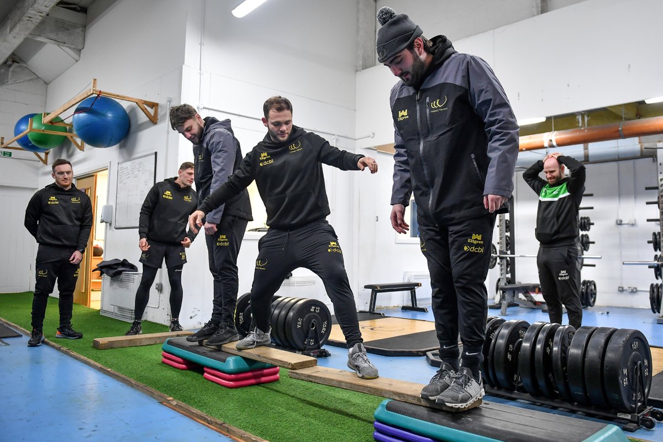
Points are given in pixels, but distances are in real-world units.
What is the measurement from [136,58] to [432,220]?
223 inches

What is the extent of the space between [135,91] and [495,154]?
18.5ft

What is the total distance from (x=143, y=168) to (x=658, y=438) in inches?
213

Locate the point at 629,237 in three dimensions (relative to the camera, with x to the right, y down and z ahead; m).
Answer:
(5.01, 0.28, 8.11)

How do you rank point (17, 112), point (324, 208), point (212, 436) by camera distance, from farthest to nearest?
point (17, 112) > point (324, 208) > point (212, 436)

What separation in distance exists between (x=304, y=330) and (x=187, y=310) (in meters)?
2.01

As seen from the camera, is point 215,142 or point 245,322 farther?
point 245,322

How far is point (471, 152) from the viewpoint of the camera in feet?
6.04

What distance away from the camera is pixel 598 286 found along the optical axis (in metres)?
8.36

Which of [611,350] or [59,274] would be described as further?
[59,274]

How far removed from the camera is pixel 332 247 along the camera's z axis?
2.45 metres

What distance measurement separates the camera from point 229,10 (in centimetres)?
573

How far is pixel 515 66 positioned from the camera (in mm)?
5383

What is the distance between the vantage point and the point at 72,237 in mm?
4215

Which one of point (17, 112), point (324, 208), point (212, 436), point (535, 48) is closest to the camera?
point (212, 436)

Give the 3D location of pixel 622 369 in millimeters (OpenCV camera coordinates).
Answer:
(1339, 683, 2221)

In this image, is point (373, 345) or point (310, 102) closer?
point (373, 345)

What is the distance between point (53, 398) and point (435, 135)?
245 centimetres

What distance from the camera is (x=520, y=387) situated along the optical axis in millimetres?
2707

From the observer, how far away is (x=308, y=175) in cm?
255

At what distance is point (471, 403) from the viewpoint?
5.91 ft

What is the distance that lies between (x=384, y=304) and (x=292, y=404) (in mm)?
4781

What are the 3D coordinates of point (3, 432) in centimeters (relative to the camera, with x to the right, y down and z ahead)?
(-144, 93, 212)
